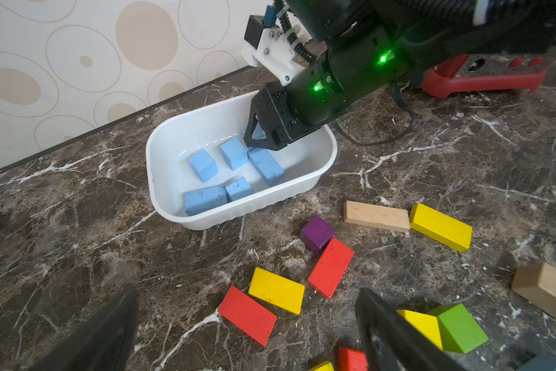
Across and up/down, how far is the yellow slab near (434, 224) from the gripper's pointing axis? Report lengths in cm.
right by 23.2, down by 8.4
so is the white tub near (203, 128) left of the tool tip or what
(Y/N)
Y
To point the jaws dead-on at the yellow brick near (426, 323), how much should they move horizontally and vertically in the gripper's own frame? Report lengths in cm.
right by 17.2, down by 12.6
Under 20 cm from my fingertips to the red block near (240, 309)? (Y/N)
Y
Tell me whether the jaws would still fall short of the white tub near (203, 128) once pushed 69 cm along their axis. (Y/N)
N
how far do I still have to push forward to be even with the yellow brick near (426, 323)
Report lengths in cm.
6.4
